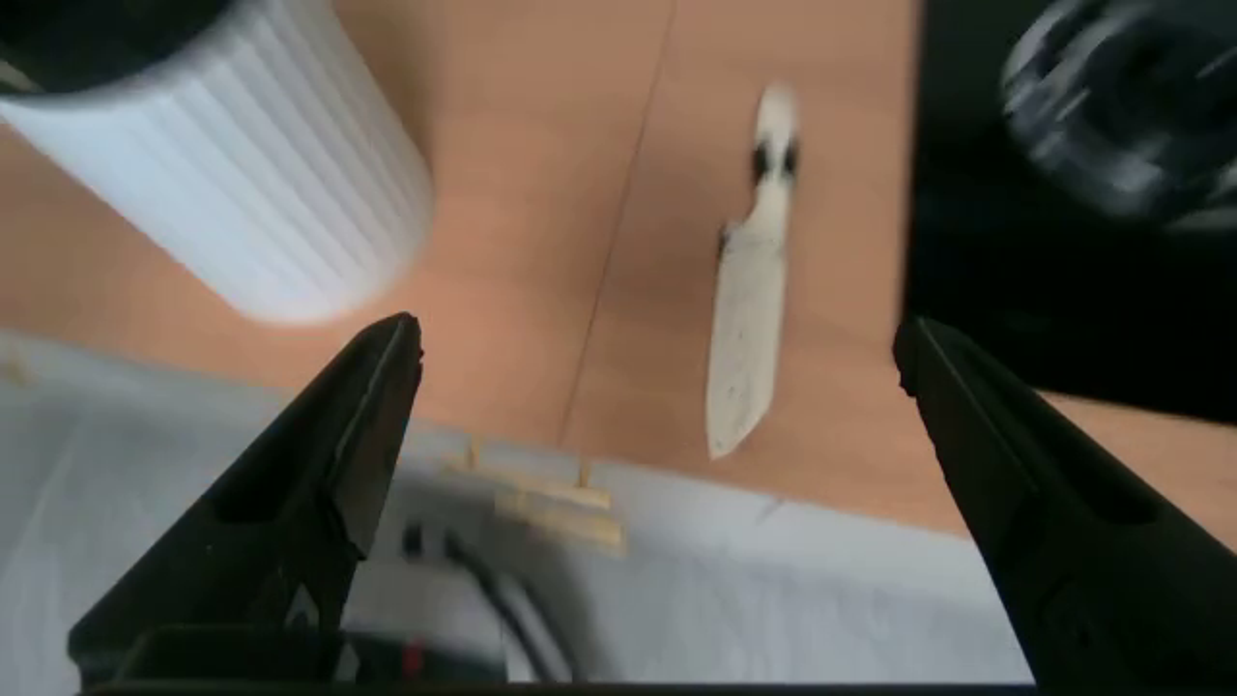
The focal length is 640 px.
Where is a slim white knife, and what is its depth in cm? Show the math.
Location: (748, 300)
Edges: (720, 268), (785, 275)
Size in the image = sqrt((785 - 720)**2 + (275 - 268)**2) = 65 px
Real size ~ 4.3 cm
Distance from the camera = focal length * real size / size in the image = 640 * 4.3 / 65 = 42.3 cm
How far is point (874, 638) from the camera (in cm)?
103.8
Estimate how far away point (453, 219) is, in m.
0.461
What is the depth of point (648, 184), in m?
0.468
